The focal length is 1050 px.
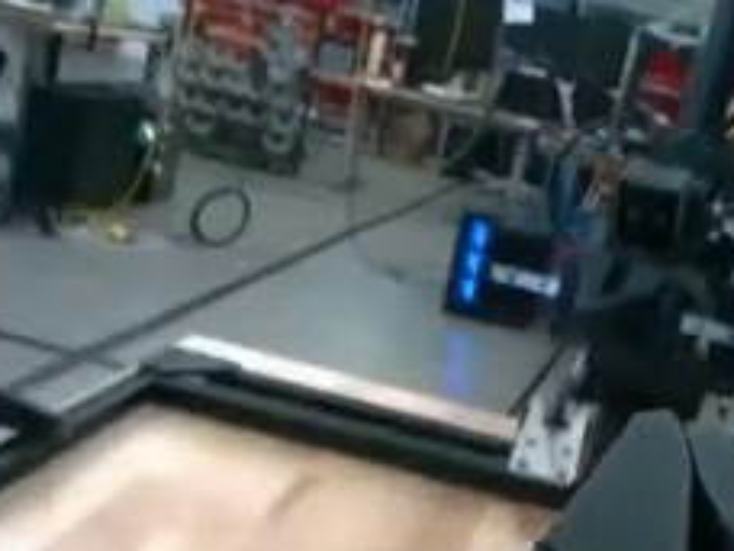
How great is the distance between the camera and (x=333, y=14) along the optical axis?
420.3 cm

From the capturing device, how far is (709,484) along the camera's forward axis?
8.5 cm

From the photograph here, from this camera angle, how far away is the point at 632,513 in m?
0.079

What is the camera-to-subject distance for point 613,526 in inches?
3.06

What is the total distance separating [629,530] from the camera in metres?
0.077

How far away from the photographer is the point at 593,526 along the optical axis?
0.078 meters
